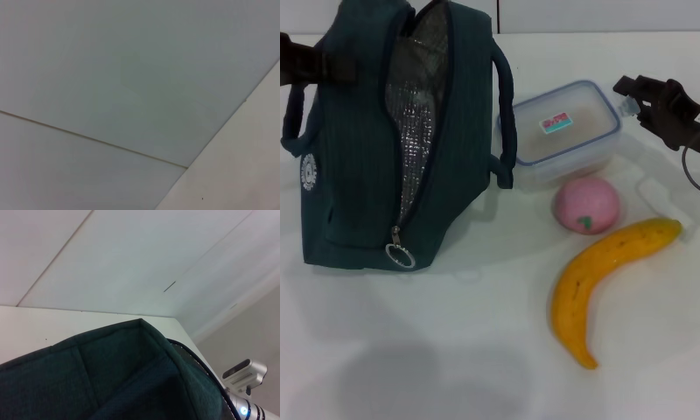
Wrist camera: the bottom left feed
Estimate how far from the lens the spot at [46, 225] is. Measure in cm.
34.2 centimetres.
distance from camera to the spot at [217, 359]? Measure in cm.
146.9 centimetres.
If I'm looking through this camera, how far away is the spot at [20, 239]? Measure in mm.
340 millimetres.
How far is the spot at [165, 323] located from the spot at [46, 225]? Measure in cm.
58.1 centimetres.
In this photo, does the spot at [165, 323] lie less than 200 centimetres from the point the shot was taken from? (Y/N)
Y.
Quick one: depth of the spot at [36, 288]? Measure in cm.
43.4 centimetres.
